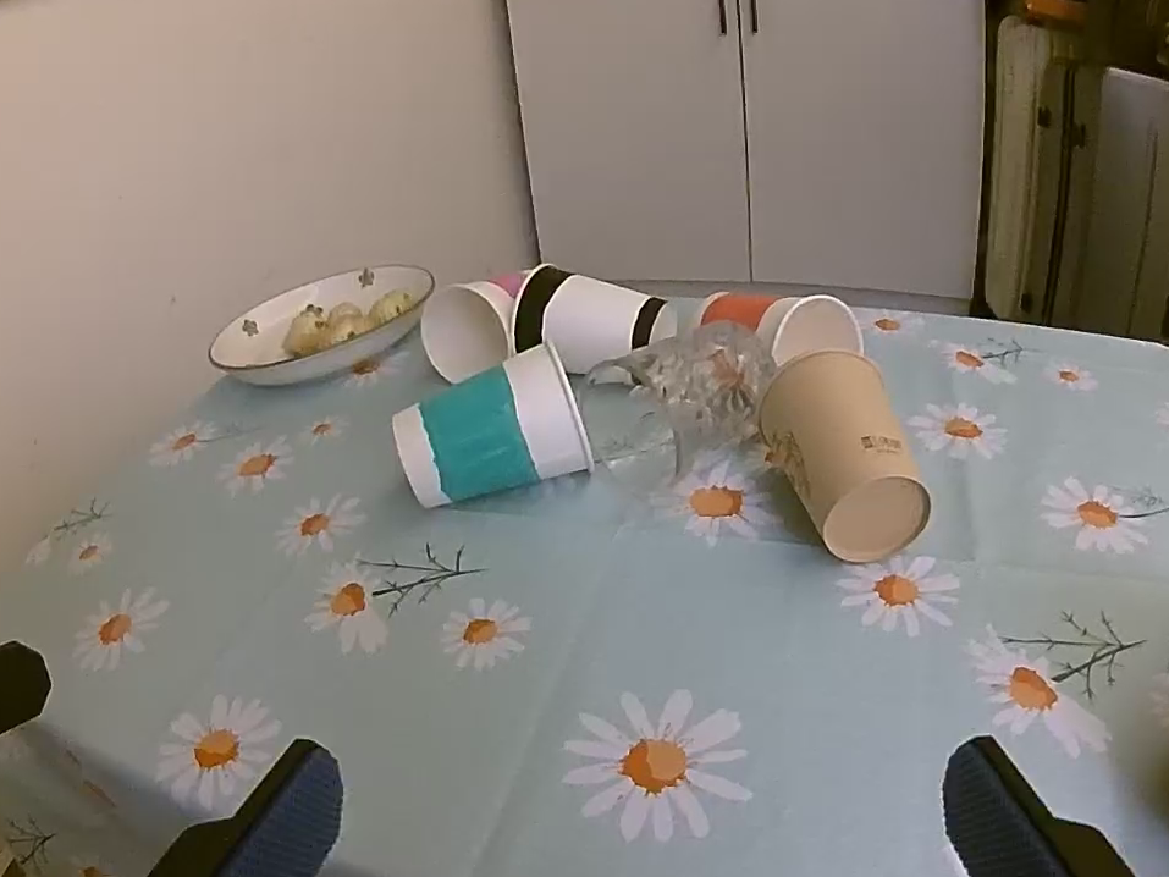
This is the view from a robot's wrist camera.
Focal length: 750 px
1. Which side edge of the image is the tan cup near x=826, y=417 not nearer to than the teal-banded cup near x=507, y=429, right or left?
left
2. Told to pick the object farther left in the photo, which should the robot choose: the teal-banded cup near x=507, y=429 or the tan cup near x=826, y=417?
the teal-banded cup
